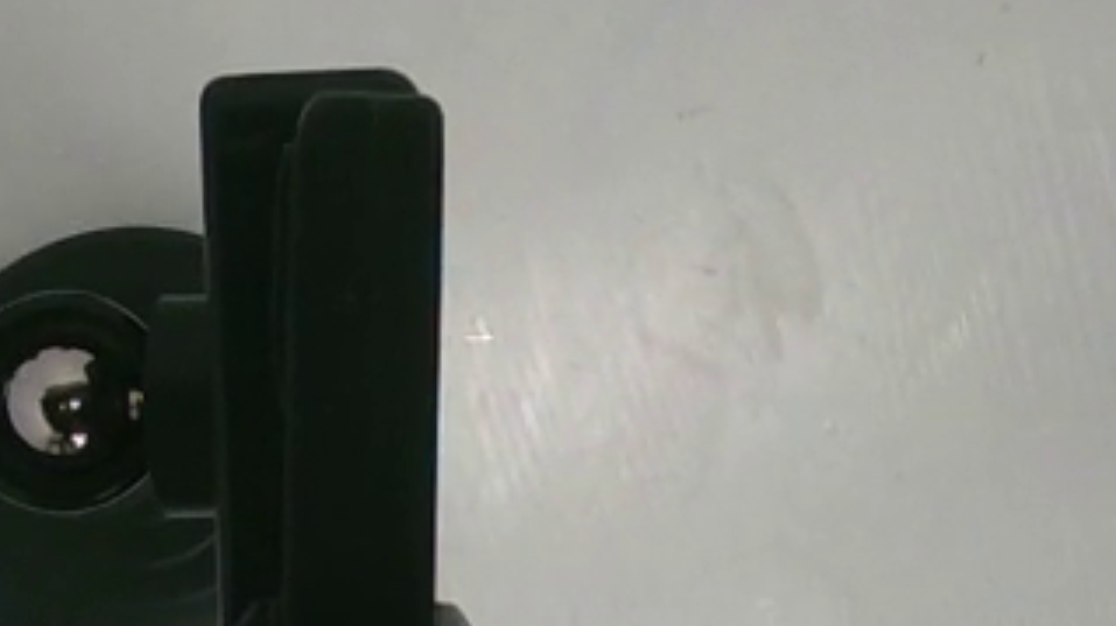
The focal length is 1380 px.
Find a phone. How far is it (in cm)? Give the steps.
Location: (362, 379)
Opposite edges: (284, 523), (431, 525)
Span in the image = √((431 - 284)² + (525 - 523)²) = 147 px
True span ≈ 1.2 cm
Depth = focal length · true span / span in the image = 1380 · 1.2 / 147 = 11.3 cm
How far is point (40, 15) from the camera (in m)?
0.357
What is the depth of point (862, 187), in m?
0.383
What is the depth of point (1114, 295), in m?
0.392
